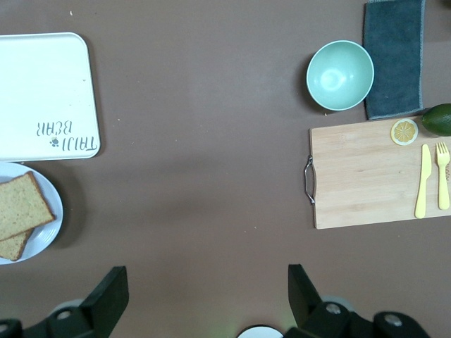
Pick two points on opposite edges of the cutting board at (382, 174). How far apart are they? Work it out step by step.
Real span ≈ 23.3 cm
Endpoints: (377, 121), (387, 221)
Apparent span = sqrt((387 - 377)^2 + (221 - 121)^2) = 100 px
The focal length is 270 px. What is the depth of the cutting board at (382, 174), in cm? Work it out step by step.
Distance = focal length * real span / apparent span = 270 * 23.3 / 100 = 62.9 cm
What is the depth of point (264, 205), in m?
0.635
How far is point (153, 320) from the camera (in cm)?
69.2
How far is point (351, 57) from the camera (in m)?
0.550
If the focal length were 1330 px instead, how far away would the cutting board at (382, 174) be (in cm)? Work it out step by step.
Distance = focal length * real span / apparent span = 1330 * 23.3 / 100 = 309.9 cm
